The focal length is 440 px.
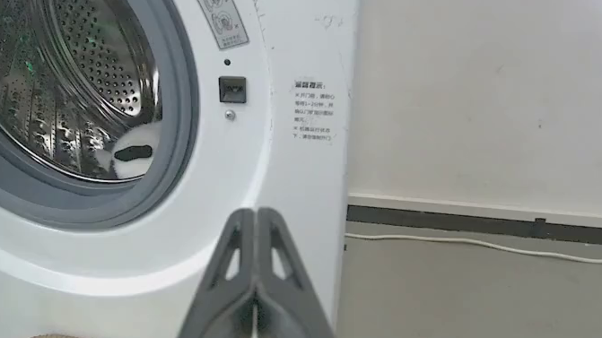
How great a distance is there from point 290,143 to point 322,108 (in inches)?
1.49

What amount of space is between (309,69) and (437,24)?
1.874ft

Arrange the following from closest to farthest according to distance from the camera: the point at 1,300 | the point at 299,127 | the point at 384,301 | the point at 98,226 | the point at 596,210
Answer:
1. the point at 299,127
2. the point at 98,226
3. the point at 1,300
4. the point at 384,301
5. the point at 596,210

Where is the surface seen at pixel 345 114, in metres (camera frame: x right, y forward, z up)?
(0.032, 0.336, 0.041)

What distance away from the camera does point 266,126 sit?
359 millimetres

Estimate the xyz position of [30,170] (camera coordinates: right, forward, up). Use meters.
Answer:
(-0.341, 0.514, -0.001)

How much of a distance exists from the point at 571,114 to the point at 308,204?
2.239 ft

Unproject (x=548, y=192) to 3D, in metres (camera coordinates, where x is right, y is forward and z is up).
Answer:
(0.483, 0.917, -0.047)

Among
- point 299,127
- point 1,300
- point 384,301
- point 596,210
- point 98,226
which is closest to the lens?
point 299,127

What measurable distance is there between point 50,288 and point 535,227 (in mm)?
898

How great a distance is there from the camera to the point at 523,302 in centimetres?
80.7

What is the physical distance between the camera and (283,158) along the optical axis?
1.175 ft

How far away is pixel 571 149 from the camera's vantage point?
34.41 inches

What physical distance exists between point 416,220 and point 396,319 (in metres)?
0.276

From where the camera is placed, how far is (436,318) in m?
0.770

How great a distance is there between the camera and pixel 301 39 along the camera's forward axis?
316 mm

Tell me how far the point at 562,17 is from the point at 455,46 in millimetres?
166

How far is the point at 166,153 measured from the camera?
390 mm

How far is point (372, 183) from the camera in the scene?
0.970m

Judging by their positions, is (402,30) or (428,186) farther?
(428,186)

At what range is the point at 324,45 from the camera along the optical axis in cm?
31.5

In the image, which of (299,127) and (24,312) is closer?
(299,127)

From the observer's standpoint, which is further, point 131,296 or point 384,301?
point 384,301
